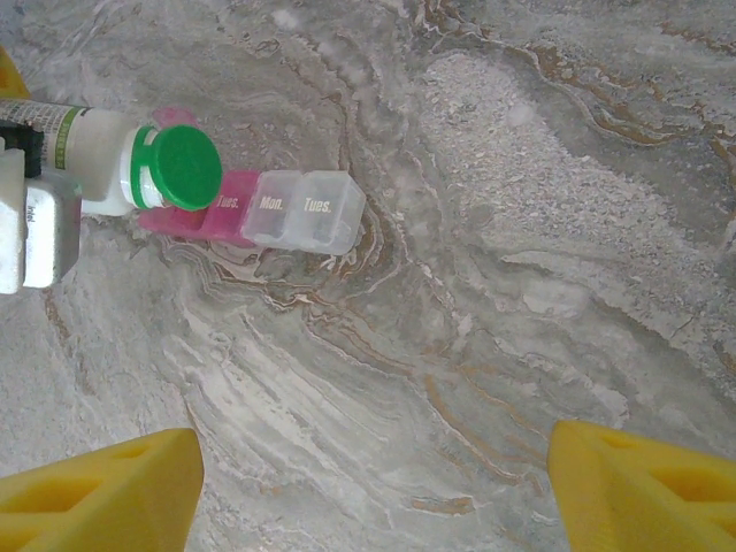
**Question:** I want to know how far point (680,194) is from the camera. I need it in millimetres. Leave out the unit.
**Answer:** 174

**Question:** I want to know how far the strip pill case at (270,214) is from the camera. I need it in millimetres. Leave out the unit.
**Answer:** 229

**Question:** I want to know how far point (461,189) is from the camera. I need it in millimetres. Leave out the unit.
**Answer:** 215

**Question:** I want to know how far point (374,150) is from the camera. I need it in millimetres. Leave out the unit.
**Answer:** 245

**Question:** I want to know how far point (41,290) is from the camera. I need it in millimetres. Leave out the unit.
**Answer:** 331

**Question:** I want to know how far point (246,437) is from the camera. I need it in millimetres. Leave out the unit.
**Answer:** 218

